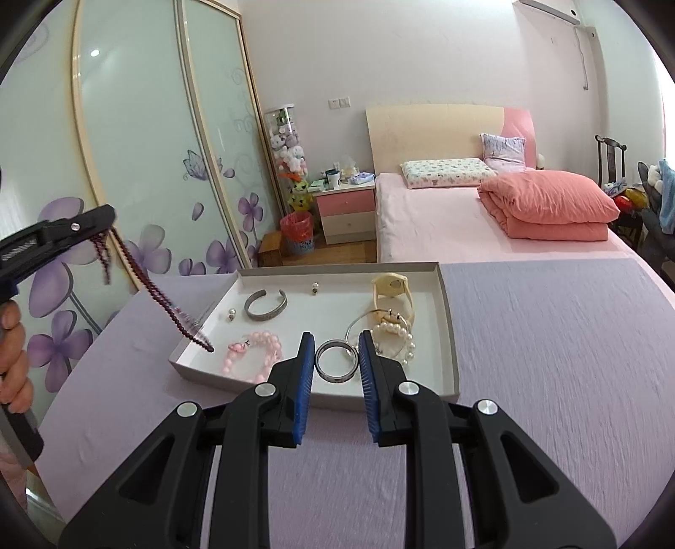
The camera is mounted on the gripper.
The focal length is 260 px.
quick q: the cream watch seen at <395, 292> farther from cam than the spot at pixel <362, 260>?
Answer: No
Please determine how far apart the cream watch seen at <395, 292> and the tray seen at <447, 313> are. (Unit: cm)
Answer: 8.5 centimetres
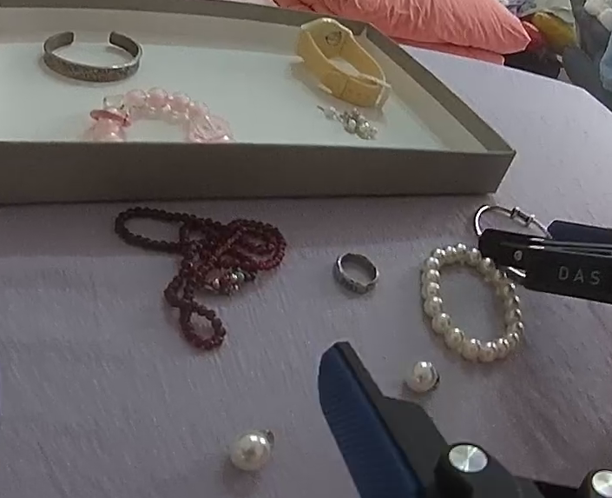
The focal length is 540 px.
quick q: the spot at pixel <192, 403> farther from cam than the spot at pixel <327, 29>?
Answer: No
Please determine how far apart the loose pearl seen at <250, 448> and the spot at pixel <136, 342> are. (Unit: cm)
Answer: 5.8 centimetres
